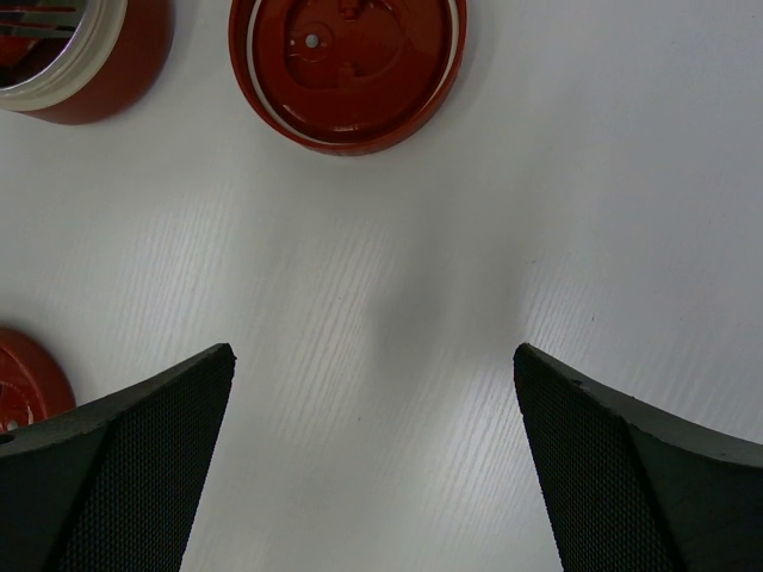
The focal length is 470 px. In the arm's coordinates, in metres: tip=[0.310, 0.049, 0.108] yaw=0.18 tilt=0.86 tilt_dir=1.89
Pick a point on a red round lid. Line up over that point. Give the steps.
Red round lid: pixel (36, 392)
Where the gripper would land: (400, 324)
Error right in the image ≈ -0.207 m
Error up in the image ≈ -0.043 m
Image right, in the arm's axes = (cos(yaw), sin(yaw)) = (cos(0.18), sin(0.18)) = (0.984, 0.179)
Image up, in the arm's axes = (-sin(yaw), cos(yaw)) = (-0.179, 0.984)
Move = error right * image right + error up * image up = -0.207 * (0.984, 0.179) + (-0.043) * (-0.179, 0.984) = (-0.196, -0.079) m
New position = tip + move = (0.310, 0.049) + (-0.196, -0.079) = (0.114, -0.030) m
Length of the move = sqrt((-0.196)^2 + (-0.079)^2) = 0.211 m
Lined up to begin with (within 0.02 m)? 0.211 >= 0.02, so no
